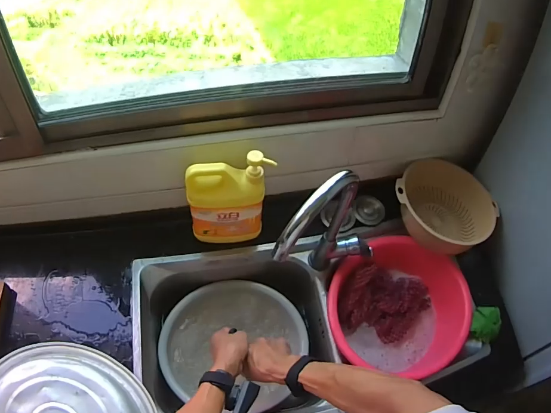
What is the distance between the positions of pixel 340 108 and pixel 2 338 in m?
0.892

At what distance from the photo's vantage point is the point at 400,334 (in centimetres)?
81.3

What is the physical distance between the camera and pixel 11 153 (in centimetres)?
57.5

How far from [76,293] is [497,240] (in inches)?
40.75

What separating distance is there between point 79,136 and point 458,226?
0.926 m

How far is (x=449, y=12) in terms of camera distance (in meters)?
0.594

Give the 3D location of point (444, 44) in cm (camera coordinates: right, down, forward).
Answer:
(36.9, -31.3, 65.1)

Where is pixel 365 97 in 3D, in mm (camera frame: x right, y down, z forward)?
(196, -220, 730)

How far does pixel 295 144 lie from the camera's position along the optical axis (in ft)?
2.546

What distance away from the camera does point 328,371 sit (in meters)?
0.491

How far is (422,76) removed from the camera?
0.711 m

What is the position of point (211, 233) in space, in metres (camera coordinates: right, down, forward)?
(-0.135, 0.058, 0.771)

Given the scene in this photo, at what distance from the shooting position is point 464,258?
91.7 centimetres

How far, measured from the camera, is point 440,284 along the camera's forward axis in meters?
0.841

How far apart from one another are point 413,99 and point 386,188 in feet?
0.762

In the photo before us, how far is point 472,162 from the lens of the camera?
862 mm
